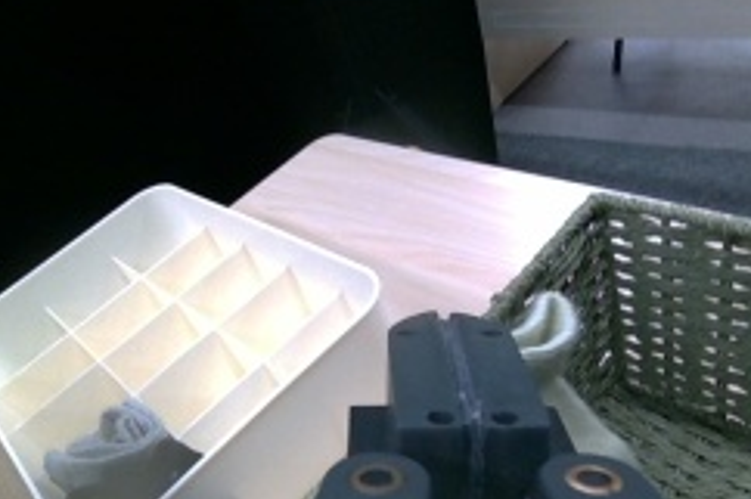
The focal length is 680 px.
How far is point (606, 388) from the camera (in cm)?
33.6
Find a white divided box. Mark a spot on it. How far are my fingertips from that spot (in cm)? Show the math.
Where the fingertips would meet: at (436, 378), depth: about 11.2 cm
White divided box: at (190, 311), depth: about 45.1 cm
Ahead = object depth - fingertip depth = 45.1 - 11.2 = 33.9 cm
Right of the fingertips: about -13.7 cm
Down from the fingertips: about -2.0 cm
Total distance = sqrt(ahead^2 + right^2 + down^2) = sqrt(33.9^2 + (-13.7)^2 + (-2.0)^2) = 36.6 cm
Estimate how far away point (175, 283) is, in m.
0.511
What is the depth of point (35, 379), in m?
0.462
